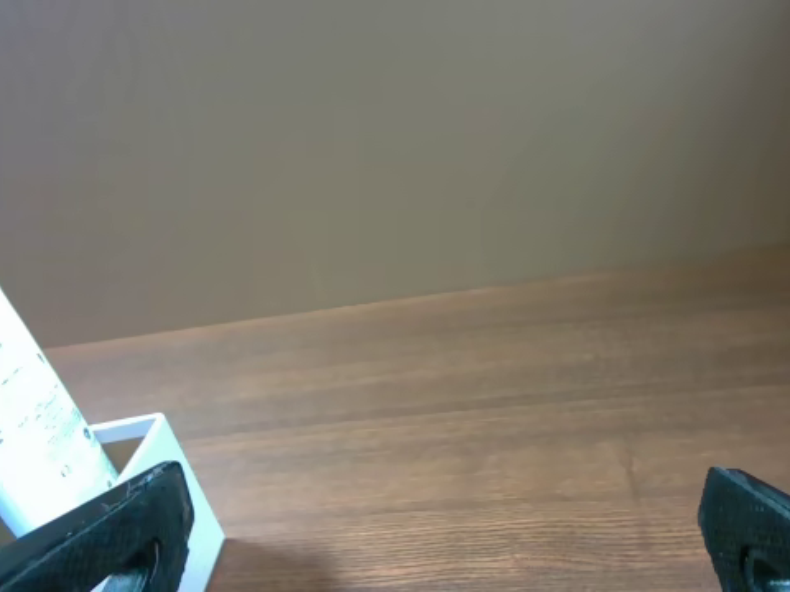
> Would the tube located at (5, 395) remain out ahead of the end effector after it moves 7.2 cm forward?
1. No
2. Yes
2
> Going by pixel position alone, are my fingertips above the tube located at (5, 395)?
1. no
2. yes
1
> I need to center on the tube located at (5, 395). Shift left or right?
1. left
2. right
1
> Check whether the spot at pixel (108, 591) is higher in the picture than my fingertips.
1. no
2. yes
1
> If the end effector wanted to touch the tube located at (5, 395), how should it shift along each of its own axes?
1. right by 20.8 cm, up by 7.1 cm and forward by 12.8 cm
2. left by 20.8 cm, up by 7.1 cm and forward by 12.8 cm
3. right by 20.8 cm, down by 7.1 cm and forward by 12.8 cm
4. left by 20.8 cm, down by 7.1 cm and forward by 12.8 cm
4
